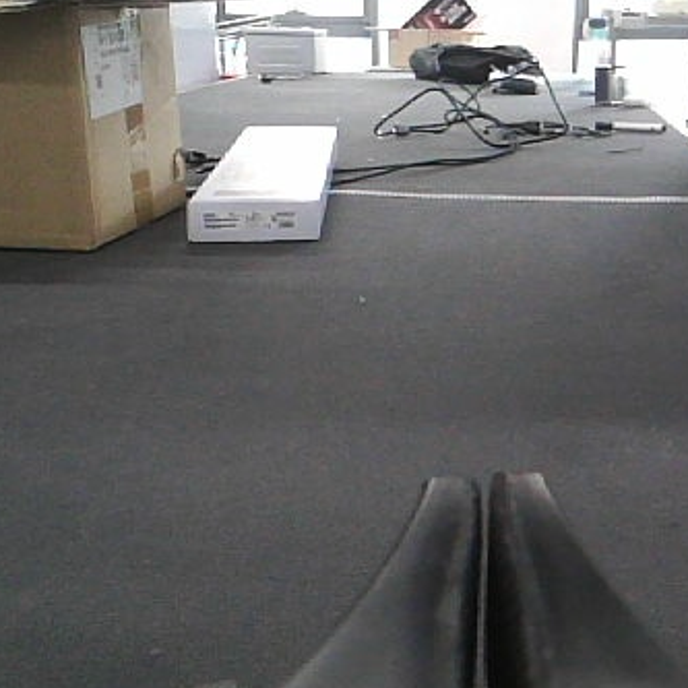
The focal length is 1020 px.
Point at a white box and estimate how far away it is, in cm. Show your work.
Position in the image: (265, 195)
Edge pixels: (203, 183), (327, 183)
Size in the image = 327 - 203 = 124 px
True size ~ 14.1 cm
Distance = focal length * true size / size in the image = 1020 * 14.1 / 124 = 116.0 cm
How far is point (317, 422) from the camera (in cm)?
65.5
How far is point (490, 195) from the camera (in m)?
1.381
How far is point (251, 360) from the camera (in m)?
0.759
